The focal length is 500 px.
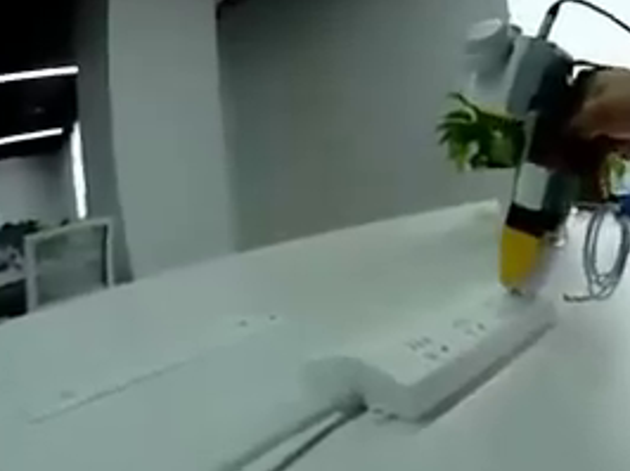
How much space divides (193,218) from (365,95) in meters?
1.30

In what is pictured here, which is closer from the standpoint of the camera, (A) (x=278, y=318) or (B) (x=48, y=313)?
(A) (x=278, y=318)

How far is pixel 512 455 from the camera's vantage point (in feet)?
0.68

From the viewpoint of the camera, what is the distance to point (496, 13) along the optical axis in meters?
2.33

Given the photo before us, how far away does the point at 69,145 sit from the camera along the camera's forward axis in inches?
217.33

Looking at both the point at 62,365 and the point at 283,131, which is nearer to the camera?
the point at 62,365

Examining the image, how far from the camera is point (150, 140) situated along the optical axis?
292.7cm

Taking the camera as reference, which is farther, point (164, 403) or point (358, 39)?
point (358, 39)

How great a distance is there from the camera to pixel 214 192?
10.636 ft

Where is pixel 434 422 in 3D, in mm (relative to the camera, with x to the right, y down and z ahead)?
(64, 102, 254)

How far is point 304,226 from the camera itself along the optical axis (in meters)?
3.47

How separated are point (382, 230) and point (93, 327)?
70.2 cm

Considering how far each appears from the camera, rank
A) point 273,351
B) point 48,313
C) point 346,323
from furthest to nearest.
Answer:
point 48,313 > point 346,323 > point 273,351

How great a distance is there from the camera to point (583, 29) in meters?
2.10

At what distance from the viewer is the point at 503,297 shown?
0.37 meters

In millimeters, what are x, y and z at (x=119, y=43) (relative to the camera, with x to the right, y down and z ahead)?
(-1229, -1192, 2767)

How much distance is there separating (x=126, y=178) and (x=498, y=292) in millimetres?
2773

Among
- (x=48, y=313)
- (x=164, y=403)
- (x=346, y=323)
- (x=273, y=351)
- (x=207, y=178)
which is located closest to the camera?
(x=164, y=403)

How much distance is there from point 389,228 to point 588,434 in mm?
959

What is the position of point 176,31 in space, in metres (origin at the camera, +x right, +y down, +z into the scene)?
(-0.955, -1.359, 3.062)

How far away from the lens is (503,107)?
0.34 metres

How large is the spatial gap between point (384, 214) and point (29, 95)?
4543mm

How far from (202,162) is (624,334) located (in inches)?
120.87
